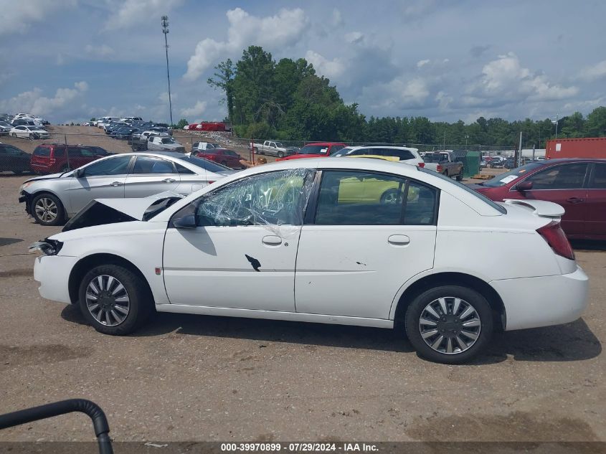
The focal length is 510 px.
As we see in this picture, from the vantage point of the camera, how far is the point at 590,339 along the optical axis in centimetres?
479

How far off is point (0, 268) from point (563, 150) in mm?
28950

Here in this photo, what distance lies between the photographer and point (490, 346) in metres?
4.68

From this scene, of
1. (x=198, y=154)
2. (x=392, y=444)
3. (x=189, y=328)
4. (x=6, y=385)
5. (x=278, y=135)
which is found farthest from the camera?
(x=278, y=135)

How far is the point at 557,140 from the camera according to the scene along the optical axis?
29109 millimetres

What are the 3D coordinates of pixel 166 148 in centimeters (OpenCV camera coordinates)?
(-954, -552, 3603)

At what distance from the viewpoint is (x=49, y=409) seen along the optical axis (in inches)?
74.3

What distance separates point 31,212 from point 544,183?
10197mm

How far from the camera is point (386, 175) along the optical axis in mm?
4422

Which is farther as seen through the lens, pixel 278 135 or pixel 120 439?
pixel 278 135

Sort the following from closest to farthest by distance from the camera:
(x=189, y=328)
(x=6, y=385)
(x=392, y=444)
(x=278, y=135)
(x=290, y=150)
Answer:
(x=392, y=444), (x=6, y=385), (x=189, y=328), (x=290, y=150), (x=278, y=135)

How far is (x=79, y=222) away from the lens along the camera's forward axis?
537 cm

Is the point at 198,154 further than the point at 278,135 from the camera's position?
No

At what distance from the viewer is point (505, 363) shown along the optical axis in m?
4.30

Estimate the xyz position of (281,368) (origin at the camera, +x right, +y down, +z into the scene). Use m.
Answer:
(-0.18, 1.15, 4.20)

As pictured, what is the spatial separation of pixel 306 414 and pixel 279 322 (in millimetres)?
1829

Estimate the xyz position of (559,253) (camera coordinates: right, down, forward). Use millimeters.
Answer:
(2079, 215, 4168)

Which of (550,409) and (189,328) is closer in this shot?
(550,409)

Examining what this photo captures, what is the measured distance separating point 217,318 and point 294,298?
1330 mm

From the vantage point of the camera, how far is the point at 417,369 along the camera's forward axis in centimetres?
418

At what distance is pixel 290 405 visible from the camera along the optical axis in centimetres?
361

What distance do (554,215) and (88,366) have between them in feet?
13.7

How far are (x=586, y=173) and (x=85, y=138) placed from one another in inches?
1853
